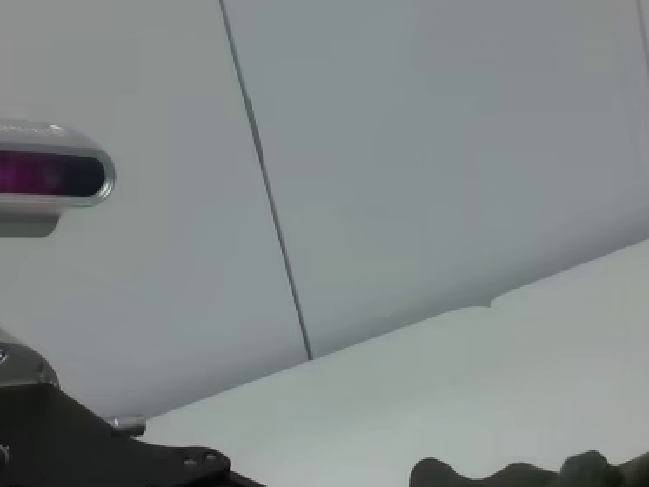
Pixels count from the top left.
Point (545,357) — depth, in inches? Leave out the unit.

31.3

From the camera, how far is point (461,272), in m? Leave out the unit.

0.973

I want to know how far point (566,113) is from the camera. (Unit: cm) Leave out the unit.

98.3

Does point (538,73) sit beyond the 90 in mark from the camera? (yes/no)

no

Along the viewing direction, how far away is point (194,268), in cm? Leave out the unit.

88.1

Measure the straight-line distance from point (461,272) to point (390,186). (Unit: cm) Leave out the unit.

11.0

